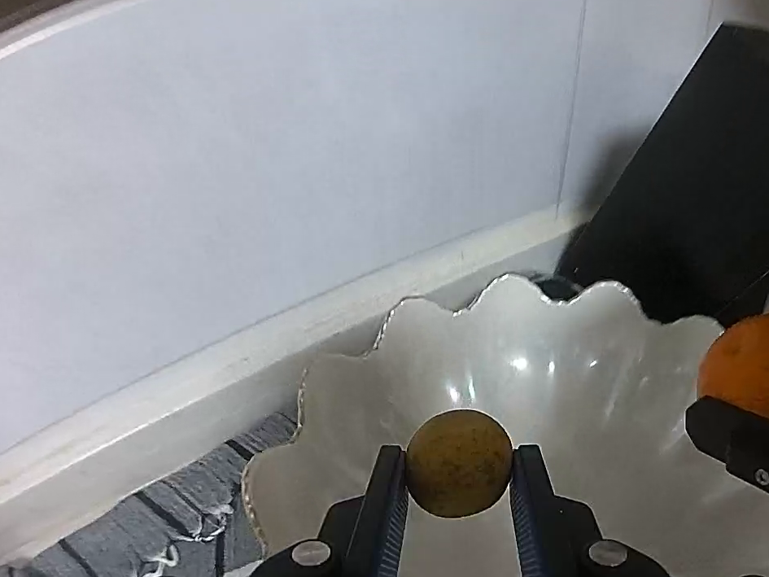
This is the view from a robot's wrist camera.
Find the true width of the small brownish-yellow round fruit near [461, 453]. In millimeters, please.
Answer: 24 millimeters
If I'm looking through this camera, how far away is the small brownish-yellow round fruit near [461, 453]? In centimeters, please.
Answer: 10.9 centimeters
